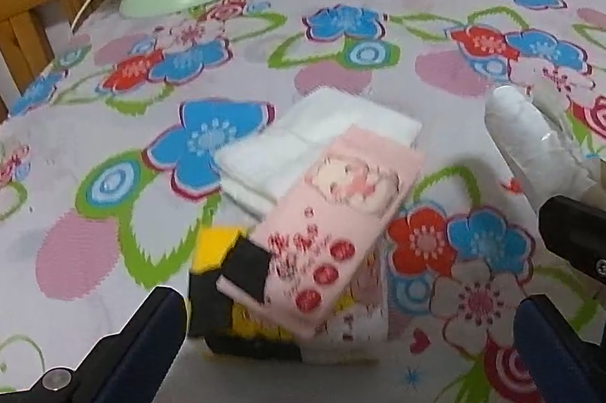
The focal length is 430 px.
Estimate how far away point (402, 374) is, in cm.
14.3
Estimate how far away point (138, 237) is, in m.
0.195
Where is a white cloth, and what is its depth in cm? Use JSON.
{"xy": [260, 166], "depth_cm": 19.3}
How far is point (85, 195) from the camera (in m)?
0.217
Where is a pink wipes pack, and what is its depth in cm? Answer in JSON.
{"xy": [321, 228], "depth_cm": 15.0}
